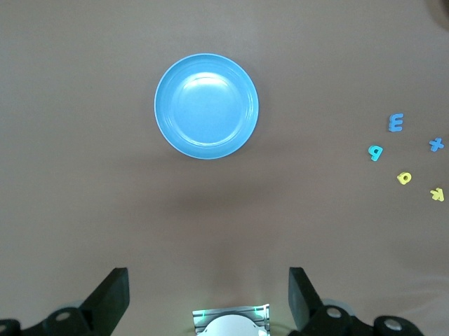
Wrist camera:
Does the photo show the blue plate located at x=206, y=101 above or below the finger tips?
Above.

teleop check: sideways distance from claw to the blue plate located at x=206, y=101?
Left 1.2 inches.

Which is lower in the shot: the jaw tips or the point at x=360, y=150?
The jaw tips.

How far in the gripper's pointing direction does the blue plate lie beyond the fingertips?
15.0 inches.

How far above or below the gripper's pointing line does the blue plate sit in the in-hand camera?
Up 6.5 inches.

